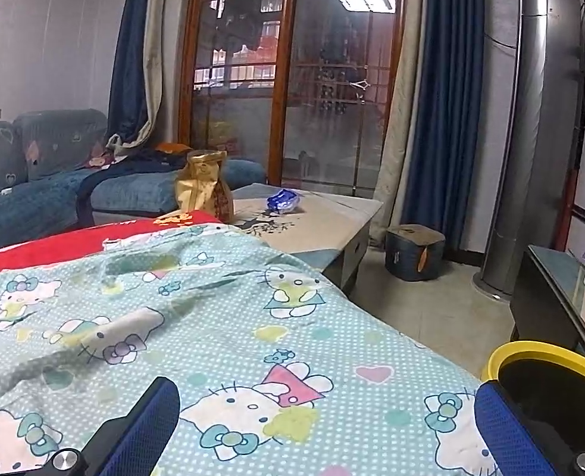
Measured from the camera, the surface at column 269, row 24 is 245.5 cm away.
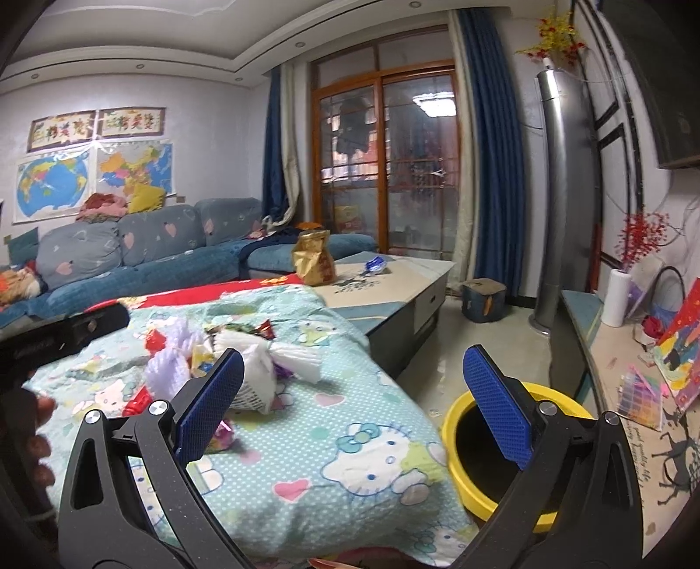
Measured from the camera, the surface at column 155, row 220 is 215.9 cm away.
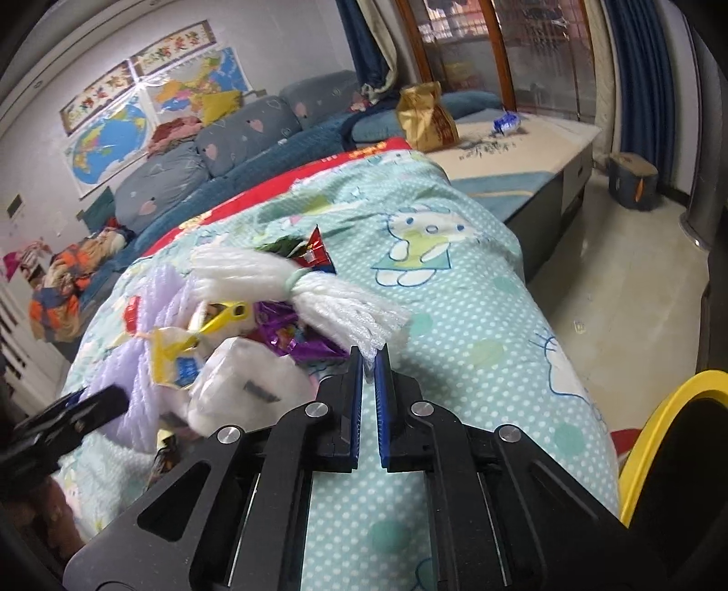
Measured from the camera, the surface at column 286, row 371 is 12.5 cm away.
